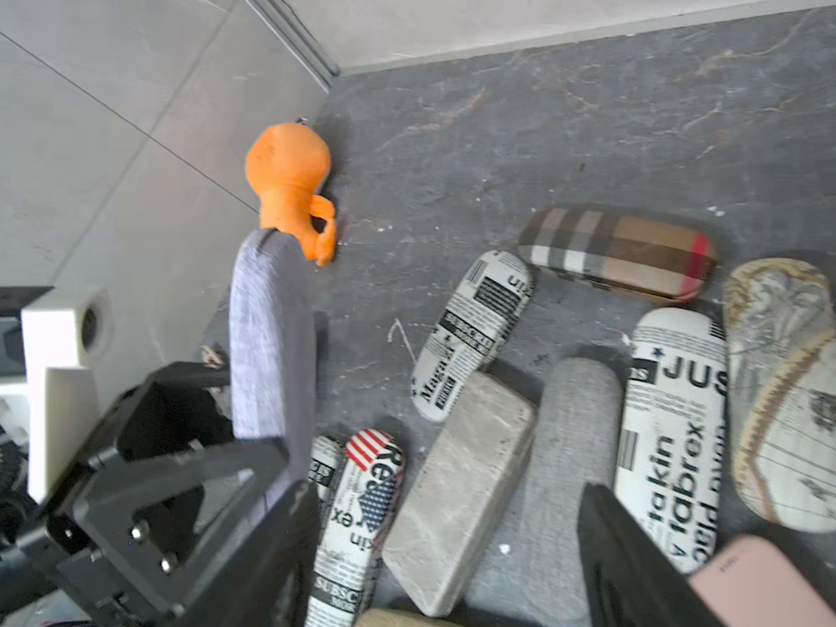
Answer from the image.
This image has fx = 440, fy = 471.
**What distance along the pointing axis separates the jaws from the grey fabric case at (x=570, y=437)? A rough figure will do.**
7 inches

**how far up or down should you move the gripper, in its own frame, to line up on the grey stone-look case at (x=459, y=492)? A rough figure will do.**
down: 9 inches

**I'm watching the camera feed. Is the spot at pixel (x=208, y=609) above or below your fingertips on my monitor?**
below

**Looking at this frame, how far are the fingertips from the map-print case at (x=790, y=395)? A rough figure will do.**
11 inches

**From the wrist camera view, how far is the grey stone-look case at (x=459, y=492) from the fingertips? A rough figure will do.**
11 inches

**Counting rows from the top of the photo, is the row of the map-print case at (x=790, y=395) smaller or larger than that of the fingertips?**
smaller

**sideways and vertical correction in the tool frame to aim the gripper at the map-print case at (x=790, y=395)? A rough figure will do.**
right: 8 inches, down: 4 inches

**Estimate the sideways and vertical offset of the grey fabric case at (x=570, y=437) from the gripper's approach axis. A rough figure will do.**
right: 3 inches, down: 7 inches

